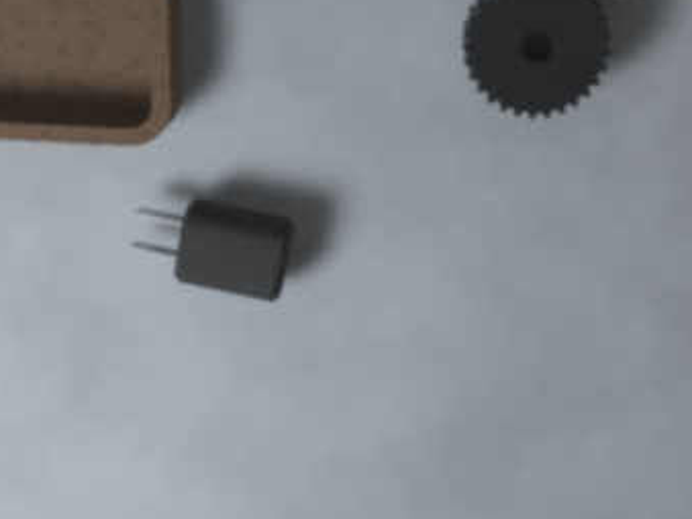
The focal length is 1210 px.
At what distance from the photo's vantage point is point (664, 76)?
39.0cm

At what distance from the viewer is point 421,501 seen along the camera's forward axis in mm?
458

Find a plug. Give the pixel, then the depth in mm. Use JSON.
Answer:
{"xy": [225, 248], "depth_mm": 408}

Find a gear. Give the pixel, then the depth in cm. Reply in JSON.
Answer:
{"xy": [541, 68], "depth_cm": 37.5}

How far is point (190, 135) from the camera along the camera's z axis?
414 millimetres

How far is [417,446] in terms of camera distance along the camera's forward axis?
0.449 metres

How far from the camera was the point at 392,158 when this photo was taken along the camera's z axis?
1.344 feet

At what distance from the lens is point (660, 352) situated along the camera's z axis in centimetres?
42.6

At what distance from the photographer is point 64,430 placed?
0.460 meters
